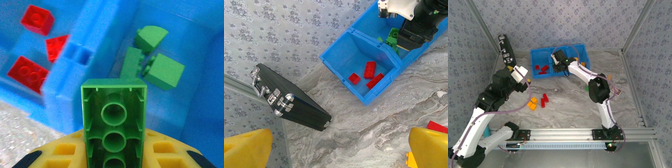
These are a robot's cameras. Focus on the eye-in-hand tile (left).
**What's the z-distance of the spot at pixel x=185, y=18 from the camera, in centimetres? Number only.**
21.8

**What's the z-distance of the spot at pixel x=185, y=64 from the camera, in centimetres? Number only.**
20.7

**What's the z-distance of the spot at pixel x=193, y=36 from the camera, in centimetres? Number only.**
21.4

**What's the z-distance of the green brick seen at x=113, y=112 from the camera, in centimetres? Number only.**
8.3

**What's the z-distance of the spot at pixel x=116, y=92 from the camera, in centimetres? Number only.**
8.1

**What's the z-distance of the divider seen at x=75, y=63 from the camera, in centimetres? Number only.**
9.2

